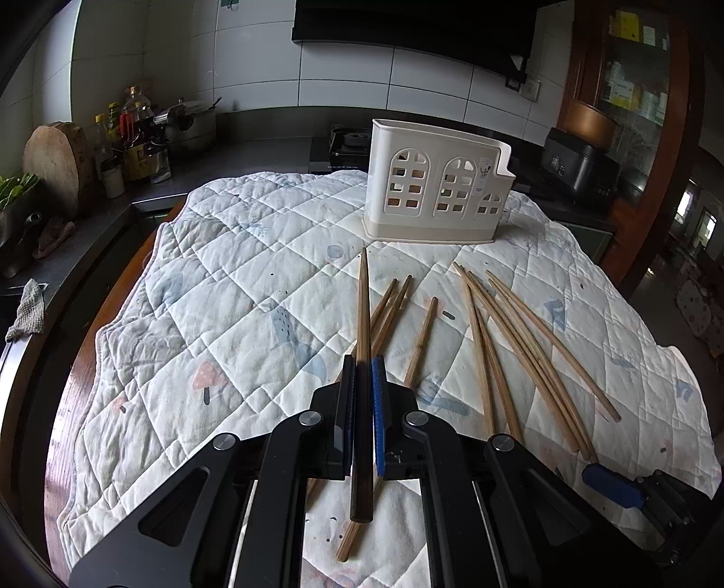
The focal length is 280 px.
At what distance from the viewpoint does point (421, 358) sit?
22.0 centimetres

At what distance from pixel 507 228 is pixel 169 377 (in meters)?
0.51

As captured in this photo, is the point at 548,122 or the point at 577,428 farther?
the point at 548,122

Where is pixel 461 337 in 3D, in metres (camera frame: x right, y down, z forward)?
(0.088, 0.041, 0.242)

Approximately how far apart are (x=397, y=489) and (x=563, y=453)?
141 mm

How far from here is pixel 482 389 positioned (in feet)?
0.65

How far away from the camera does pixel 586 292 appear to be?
1.048ft

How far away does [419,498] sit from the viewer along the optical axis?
0.450 ft

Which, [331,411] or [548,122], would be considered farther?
[548,122]

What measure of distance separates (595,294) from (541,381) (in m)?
0.24

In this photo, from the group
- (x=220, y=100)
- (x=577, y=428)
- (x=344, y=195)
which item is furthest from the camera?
(x=220, y=100)

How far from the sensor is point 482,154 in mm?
277

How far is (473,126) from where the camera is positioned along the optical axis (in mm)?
948

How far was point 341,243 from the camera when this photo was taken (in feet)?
1.09

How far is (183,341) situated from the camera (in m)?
0.21

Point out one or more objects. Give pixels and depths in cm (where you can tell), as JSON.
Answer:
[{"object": "dark appliance", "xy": [577, 164], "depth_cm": 68.4}, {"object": "wooden block", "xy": [56, 167]}, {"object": "quilted white cloth", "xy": [217, 281], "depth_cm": 26.8}, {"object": "white utensil holder", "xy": [436, 192], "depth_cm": 30.9}]

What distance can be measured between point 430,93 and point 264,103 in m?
0.63

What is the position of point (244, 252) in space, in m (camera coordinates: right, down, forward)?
(-0.143, -0.048, 0.307)
